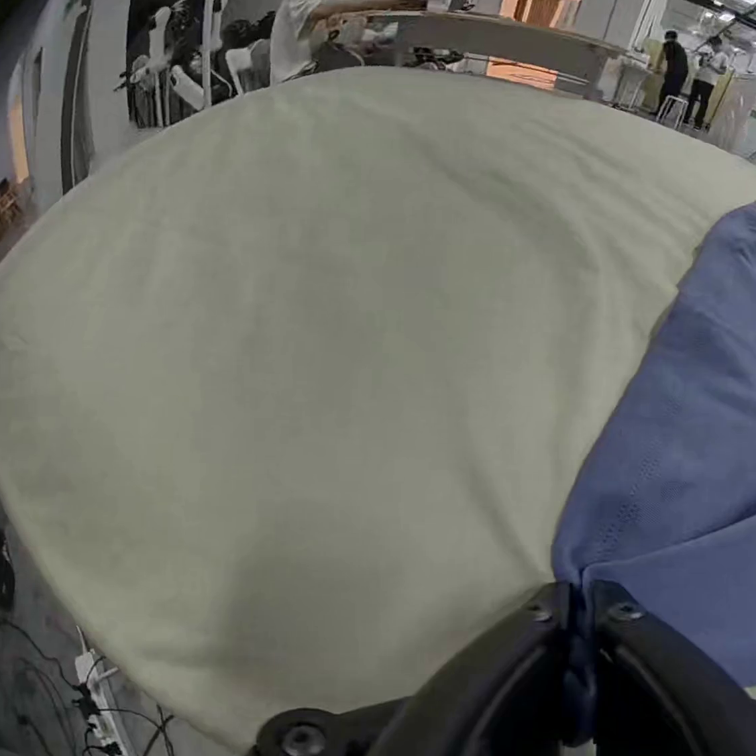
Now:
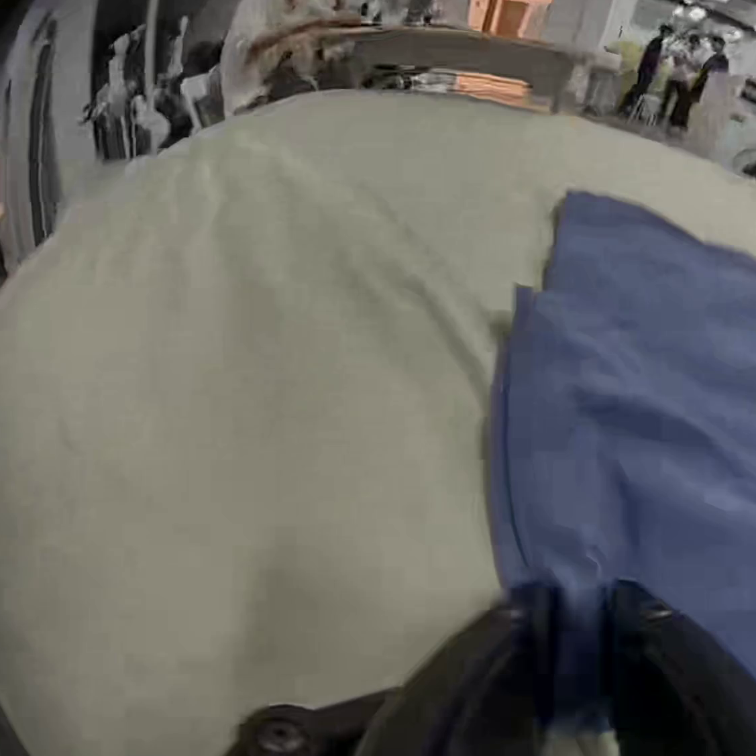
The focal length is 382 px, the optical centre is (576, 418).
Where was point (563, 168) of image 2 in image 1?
[602, 132]
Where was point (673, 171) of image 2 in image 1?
[692, 147]
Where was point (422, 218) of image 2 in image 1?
[500, 144]
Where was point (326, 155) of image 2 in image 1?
[402, 103]
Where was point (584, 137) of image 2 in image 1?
[617, 115]
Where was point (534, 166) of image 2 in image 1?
[579, 128]
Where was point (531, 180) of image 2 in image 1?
[578, 135]
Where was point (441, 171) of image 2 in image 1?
[505, 121]
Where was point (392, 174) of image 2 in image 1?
[467, 119]
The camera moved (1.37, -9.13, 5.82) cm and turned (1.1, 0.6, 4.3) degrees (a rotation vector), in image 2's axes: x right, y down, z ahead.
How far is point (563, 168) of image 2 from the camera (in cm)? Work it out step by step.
In image 1: (602, 132)
Lens distortion: too large to triangulate
Depth by eye ≈ 32.0 cm
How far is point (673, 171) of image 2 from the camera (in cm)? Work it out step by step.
In image 1: (692, 147)
Lens distortion: too large to triangulate
Depth by eye ≈ 40.9 cm
